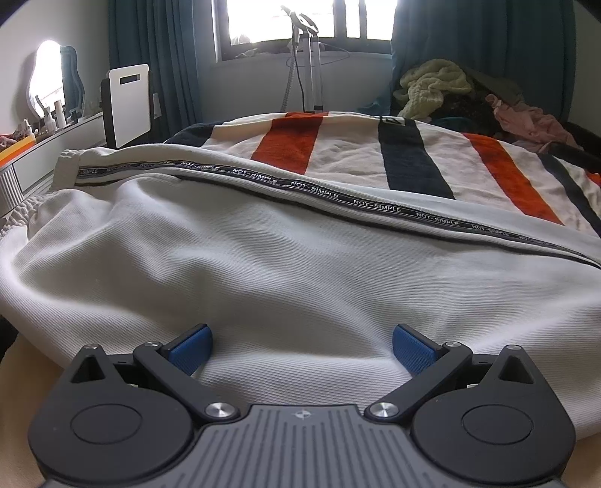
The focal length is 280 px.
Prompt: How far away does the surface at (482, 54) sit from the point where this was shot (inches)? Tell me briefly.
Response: 42.5 inches, roughly.

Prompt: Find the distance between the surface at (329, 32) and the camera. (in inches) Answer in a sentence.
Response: Its depth is about 52.5 inches.

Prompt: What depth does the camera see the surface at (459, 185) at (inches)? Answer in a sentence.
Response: It's about 14.9 inches away.

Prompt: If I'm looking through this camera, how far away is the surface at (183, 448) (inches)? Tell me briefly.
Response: Estimated at 1.8 inches.

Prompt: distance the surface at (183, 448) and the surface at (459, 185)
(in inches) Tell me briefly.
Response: Roughly 17.9 inches in a straight line.

